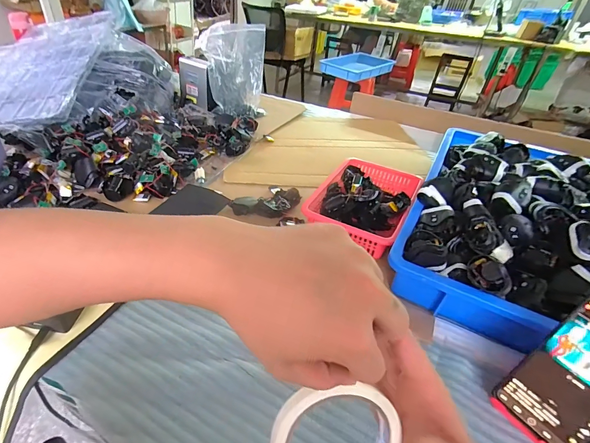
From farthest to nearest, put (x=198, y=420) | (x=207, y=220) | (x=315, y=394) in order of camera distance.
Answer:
1. (x=198, y=420)
2. (x=315, y=394)
3. (x=207, y=220)

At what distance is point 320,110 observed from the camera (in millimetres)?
1175

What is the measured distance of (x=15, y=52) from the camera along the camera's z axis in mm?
930

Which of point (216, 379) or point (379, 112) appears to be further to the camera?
point (379, 112)

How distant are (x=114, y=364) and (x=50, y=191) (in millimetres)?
402

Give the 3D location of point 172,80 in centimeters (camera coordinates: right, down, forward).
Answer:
(-39.4, -45.1, 102.3)

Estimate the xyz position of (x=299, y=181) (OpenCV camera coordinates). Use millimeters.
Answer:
(7, -96, 798)

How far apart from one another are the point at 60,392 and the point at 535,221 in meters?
0.66

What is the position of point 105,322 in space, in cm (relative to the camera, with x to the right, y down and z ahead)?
(-25.7, 13.6, 42.1)

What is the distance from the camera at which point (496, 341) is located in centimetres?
46.9

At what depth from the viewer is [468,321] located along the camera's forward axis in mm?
483

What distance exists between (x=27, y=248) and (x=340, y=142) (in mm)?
883

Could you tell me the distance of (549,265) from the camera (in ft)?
1.58

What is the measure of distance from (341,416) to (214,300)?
0.902 ft

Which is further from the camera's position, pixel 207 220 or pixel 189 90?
pixel 189 90

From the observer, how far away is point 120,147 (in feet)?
2.31

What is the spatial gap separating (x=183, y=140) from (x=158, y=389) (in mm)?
579

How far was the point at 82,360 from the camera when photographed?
0.38 meters

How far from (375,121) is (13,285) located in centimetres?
111.3

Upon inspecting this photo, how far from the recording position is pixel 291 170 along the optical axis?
84.6 cm

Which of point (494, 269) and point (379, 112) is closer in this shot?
point (494, 269)

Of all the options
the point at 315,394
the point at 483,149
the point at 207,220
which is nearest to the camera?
the point at 207,220

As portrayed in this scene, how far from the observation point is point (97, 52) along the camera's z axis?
2.858 ft
